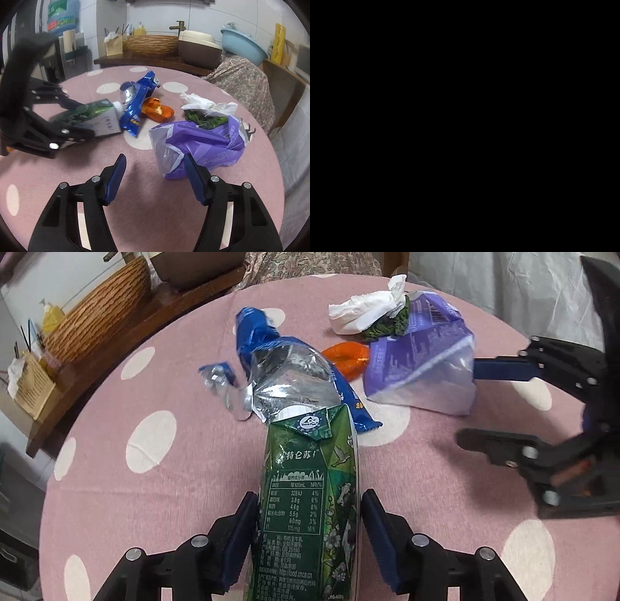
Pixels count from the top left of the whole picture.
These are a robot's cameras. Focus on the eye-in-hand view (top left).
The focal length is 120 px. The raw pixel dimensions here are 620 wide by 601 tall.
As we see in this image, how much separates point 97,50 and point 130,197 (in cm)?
95.9

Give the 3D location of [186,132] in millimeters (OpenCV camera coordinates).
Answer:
(29, 7, 109)

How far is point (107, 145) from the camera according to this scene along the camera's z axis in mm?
171

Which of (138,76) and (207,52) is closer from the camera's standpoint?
(138,76)

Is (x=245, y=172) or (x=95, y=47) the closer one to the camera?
(x=245, y=172)

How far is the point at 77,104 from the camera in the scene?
162mm

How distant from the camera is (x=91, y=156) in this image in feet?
0.505

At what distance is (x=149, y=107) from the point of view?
20.5cm

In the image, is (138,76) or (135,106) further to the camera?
(138,76)

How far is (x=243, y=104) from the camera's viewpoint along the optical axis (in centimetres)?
52.2

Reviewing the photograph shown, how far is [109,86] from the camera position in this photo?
318mm

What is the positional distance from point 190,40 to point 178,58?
0.198 m

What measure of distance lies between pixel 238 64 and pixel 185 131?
0.589m

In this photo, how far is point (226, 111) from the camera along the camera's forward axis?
17.2cm

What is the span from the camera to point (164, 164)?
0.129 meters

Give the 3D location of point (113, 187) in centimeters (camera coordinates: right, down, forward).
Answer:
(-3.1, 4.5, 7.4)

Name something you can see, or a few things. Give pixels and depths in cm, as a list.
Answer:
- purple plastic bag (203, 143): 12.2 cm

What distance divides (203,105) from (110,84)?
27.7 centimetres
